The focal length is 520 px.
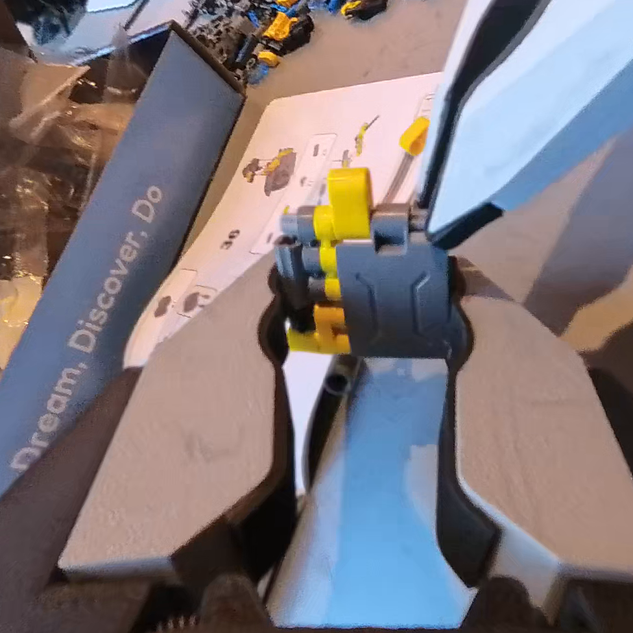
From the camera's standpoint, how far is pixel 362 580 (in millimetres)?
162

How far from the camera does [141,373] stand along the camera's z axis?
0.096 meters

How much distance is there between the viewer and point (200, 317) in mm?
109

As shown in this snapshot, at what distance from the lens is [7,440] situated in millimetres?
246

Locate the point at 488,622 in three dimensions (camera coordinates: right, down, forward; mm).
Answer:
(19, 33, 56)

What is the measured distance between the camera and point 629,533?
2.47 inches

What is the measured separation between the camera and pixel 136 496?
0.242ft

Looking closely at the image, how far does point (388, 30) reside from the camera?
0.261 meters

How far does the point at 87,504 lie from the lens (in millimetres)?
74

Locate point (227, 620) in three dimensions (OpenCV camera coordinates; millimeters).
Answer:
(-9, 33, 59)

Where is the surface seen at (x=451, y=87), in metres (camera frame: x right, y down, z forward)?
(0.026, -0.042, 0.094)

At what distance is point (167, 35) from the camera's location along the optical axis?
0.960 feet
